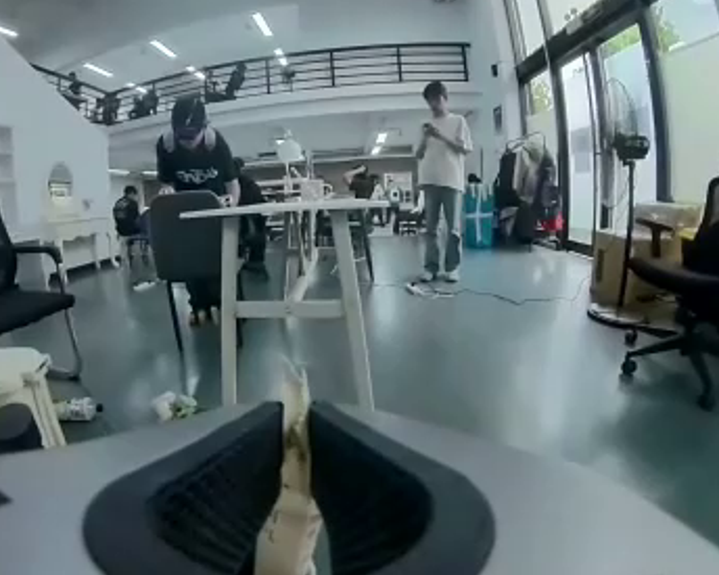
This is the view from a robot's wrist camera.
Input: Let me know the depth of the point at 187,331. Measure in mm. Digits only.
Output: 1724
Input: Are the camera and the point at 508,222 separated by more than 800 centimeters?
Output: No
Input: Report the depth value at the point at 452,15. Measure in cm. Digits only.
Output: 459.4
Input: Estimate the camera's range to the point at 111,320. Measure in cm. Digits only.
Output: 180.4
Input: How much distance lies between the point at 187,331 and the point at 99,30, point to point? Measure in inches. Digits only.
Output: 285.3
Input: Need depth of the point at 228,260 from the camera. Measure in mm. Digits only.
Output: 885
